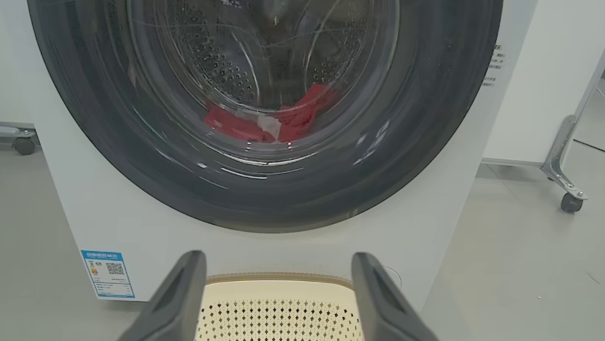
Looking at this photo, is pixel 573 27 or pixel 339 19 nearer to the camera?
pixel 339 19

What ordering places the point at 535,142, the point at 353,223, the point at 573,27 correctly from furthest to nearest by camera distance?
1. the point at 535,142
2. the point at 573,27
3. the point at 353,223

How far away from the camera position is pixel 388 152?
0.45 m

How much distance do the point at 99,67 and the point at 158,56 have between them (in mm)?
71

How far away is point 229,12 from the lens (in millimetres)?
482

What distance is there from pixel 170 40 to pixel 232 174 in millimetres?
182

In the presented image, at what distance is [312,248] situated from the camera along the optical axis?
56.2cm

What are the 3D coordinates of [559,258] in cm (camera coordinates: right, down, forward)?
(62.4, 21.2, 88.0)

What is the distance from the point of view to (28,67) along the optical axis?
1.429ft

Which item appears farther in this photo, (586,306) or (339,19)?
(586,306)

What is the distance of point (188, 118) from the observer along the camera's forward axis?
481mm

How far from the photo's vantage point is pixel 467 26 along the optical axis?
394 millimetres

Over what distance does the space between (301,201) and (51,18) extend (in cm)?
34.3

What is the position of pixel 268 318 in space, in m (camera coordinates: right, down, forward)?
(-0.054, 0.238, 0.559)

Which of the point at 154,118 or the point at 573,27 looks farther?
the point at 573,27

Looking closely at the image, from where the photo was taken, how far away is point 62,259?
28.61 inches

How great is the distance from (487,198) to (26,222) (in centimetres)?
125.6

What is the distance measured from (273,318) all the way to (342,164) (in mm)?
280

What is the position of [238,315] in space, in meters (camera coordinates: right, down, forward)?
(-0.100, 0.228, 0.548)

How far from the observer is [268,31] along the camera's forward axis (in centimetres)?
49.9

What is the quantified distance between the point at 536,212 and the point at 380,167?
0.86 metres

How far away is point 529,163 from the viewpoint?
1.20 metres

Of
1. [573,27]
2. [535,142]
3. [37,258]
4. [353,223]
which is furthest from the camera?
[535,142]
